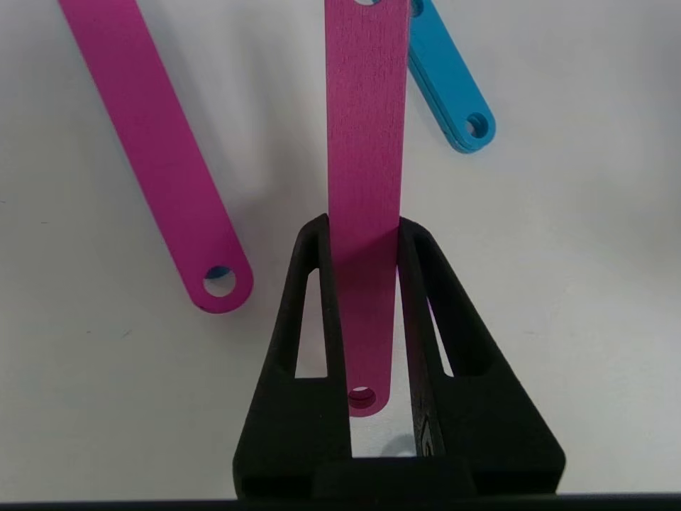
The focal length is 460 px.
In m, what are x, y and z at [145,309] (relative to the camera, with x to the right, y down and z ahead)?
(-0.059, 0.016, 0.138)

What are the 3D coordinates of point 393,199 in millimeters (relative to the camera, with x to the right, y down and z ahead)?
(13, -14, 112)

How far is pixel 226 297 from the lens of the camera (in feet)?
0.470

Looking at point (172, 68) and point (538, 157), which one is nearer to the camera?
point (172, 68)

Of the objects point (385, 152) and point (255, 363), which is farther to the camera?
point (255, 363)

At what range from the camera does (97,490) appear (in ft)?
0.429

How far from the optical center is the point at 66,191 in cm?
13.2

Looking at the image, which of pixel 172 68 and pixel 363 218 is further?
pixel 172 68

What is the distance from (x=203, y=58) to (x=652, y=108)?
204 mm

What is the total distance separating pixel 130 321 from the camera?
136 millimetres

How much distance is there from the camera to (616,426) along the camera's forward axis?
7.83 inches

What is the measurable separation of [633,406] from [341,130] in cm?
18.8

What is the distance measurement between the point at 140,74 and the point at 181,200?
3.9cm

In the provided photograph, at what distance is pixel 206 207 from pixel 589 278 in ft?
0.527

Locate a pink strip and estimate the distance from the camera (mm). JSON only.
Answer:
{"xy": [365, 141], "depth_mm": 105}

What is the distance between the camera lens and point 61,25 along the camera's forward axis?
0.134 metres

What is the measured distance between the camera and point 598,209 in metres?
0.201

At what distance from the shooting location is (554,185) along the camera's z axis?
0.634ft
